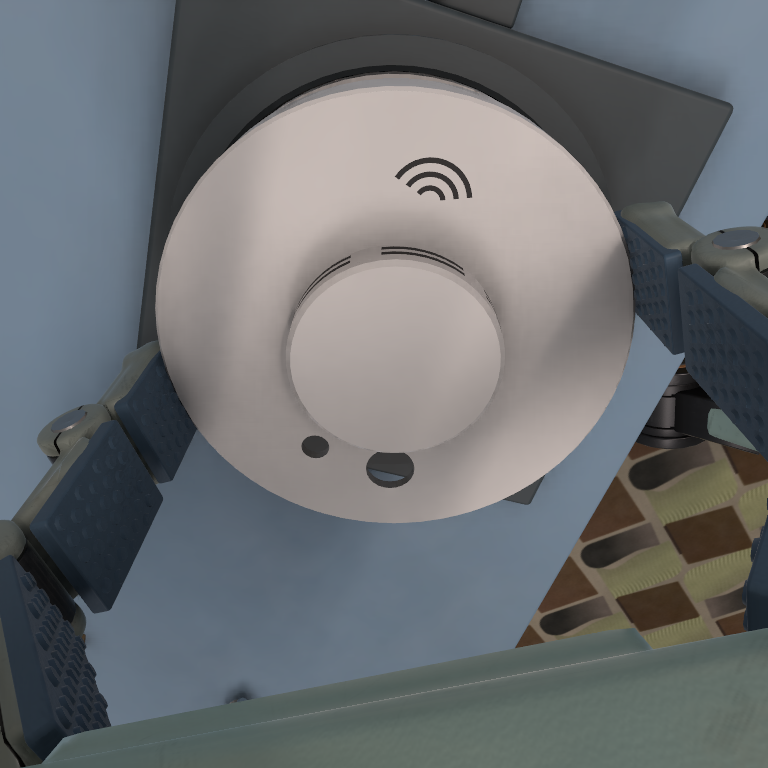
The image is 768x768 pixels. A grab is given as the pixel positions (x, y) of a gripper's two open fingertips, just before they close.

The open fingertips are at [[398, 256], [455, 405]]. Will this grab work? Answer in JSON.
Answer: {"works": false, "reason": "too_narrow"}

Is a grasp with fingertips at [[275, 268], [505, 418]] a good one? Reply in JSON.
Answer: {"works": false, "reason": "blocked"}

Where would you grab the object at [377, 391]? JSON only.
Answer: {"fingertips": [[325, 217], [455, 453]]}

